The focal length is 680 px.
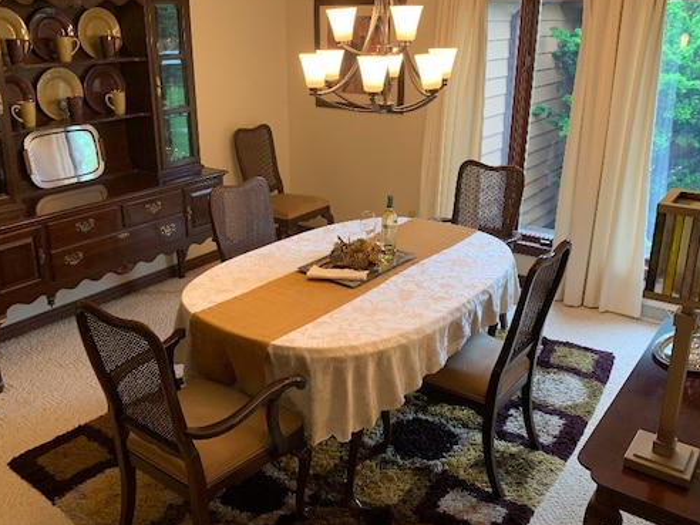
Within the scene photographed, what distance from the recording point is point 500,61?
14.6ft

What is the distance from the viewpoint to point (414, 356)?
7.93ft

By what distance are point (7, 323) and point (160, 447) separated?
225cm

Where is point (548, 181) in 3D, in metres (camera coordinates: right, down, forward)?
(1.35, -0.55, 4.57)

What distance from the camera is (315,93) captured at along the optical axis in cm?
276

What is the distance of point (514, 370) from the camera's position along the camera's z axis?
2.70 m

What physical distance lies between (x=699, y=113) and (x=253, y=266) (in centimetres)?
278

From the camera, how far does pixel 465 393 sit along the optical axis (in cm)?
261

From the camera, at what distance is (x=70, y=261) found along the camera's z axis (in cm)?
359

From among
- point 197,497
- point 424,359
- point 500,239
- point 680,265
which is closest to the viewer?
point 680,265

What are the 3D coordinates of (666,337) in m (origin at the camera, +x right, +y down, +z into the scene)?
(1.09, 0.26, 2.34)

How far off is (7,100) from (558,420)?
3088 mm

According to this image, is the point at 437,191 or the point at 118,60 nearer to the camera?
the point at 118,60

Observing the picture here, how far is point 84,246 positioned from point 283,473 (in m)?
1.71

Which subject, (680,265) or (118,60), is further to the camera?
(118,60)

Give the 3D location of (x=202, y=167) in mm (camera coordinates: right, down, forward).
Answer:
(-979, -634, 4463)

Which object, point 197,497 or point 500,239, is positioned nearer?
point 197,497

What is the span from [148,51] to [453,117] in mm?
1977

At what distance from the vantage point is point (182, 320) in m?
2.61

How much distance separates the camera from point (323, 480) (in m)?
2.76

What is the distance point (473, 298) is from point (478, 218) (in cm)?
122

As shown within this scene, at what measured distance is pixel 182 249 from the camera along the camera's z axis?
14.3ft

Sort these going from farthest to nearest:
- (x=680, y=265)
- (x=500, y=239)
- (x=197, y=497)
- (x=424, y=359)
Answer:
1. (x=500, y=239)
2. (x=424, y=359)
3. (x=197, y=497)
4. (x=680, y=265)
